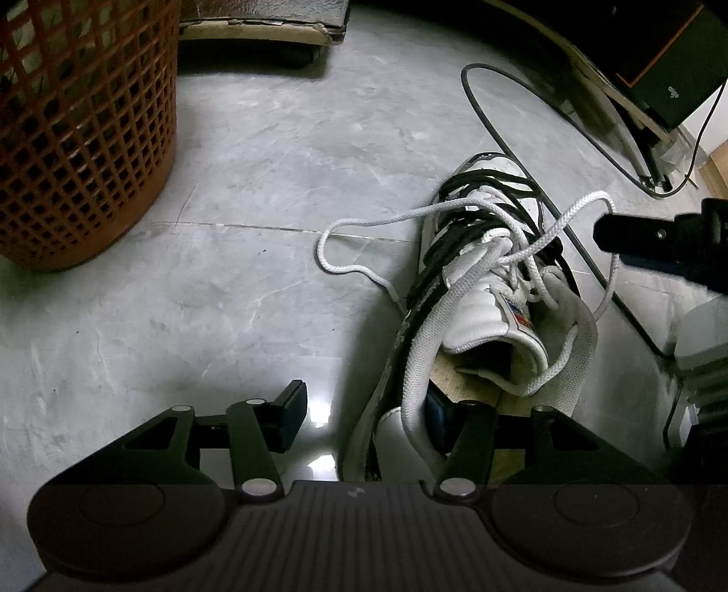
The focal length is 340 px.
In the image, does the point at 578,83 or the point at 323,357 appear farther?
the point at 578,83

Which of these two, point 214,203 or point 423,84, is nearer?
point 214,203

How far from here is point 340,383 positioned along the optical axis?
215 mm

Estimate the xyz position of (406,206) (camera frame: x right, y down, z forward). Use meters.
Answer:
(0.039, -0.082, 0.274)

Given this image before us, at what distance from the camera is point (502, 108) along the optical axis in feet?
1.248

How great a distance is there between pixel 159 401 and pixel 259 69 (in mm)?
343

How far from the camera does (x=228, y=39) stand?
0.854 feet

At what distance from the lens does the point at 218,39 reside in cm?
23.4

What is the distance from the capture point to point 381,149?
29.2 centimetres

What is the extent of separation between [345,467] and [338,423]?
0.096ft

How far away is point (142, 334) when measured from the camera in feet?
0.628

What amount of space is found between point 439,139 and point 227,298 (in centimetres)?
26.3

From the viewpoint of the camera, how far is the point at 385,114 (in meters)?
0.312

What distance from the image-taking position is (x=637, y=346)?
0.999 ft

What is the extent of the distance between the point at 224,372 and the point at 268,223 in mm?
112

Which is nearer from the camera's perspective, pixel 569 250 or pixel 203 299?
pixel 203 299

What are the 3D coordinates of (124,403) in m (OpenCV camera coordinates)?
(-0.152, 0.063, 0.174)
